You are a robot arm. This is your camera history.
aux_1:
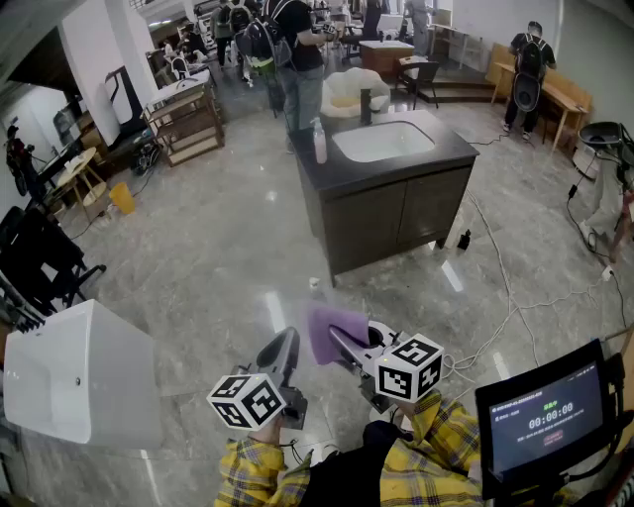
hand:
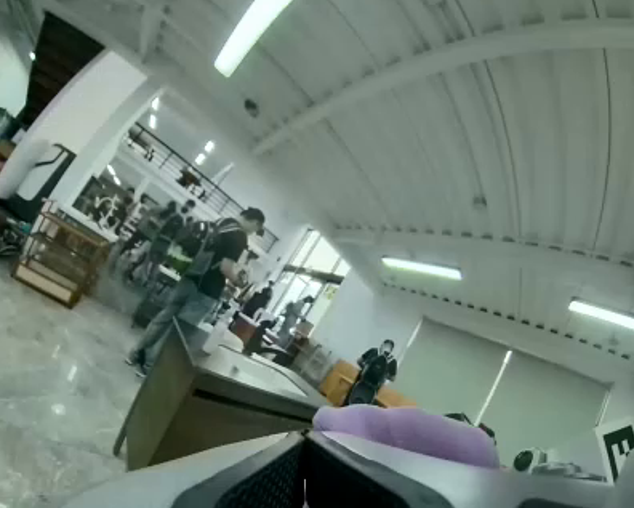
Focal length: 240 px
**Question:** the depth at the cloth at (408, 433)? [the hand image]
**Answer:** 0.4 ft

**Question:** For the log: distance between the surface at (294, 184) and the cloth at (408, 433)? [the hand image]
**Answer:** 13.1 ft

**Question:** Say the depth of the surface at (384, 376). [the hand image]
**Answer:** 9.9 ft

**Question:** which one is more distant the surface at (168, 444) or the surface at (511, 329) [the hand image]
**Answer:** the surface at (511, 329)

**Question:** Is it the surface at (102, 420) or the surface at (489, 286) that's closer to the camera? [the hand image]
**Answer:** the surface at (102, 420)

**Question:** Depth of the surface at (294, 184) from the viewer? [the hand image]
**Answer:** 12.8 ft

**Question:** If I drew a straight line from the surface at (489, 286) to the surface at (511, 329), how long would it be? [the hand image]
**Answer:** 3.4 ft

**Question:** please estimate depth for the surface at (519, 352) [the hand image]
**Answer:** 10.3 ft

